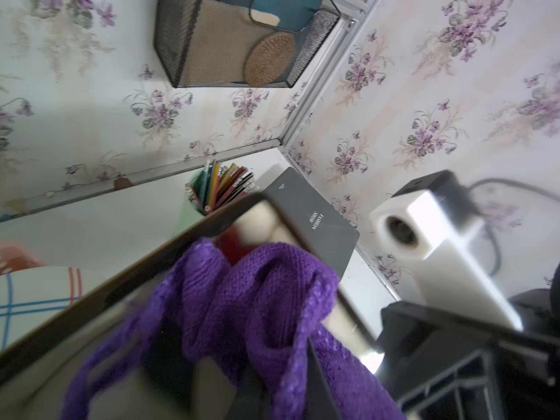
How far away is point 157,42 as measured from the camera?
1.039 feet

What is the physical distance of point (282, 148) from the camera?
82.4 centimetres

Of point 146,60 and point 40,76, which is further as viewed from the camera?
point 146,60

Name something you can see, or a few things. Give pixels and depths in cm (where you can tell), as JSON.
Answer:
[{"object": "bunched cloth", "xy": [245, 309]}, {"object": "pencil cup", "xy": [219, 186], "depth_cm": 39.2}]

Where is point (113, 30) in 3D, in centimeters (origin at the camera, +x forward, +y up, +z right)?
(31.6, 22.4, -22.0)

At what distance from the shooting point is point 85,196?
0.442 meters

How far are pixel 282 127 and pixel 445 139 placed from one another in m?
0.474

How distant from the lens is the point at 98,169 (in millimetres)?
450

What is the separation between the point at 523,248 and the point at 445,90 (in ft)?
1.261

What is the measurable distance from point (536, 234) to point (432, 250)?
2.035 feet

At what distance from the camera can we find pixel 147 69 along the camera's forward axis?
1.248ft

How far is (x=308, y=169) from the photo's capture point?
84.0cm

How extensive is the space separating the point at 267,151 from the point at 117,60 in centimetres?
44.6

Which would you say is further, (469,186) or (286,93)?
(286,93)

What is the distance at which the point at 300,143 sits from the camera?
82.5cm

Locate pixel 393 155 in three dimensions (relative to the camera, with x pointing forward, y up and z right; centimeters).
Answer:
(64.3, 14.3, 31.5)

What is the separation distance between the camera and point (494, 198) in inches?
20.98

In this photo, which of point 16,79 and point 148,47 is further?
point 148,47
